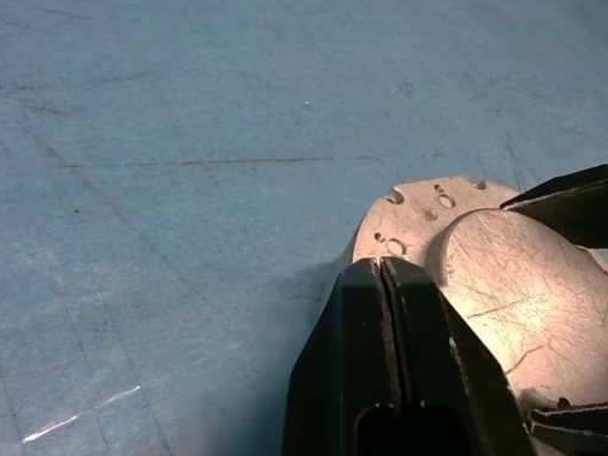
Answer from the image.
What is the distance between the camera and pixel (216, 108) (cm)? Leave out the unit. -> 17.7
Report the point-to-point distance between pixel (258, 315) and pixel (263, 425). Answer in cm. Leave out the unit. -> 2.9
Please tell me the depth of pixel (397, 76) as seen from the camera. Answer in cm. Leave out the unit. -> 23.3
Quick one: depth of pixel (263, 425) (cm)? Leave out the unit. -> 11.9
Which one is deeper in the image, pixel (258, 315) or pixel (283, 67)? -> pixel (283, 67)
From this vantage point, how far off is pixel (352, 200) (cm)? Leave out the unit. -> 17.0
